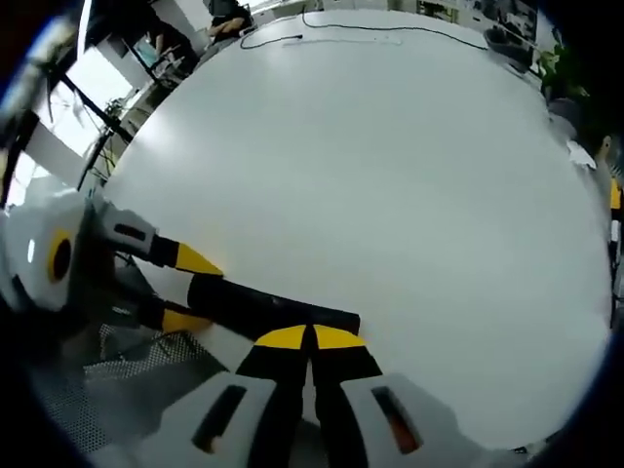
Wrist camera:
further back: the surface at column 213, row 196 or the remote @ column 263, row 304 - the surface at column 213, row 196
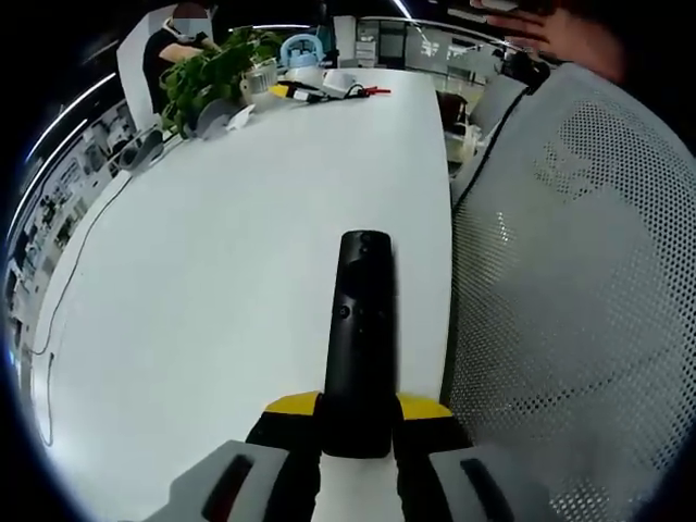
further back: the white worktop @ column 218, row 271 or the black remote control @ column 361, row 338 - the white worktop
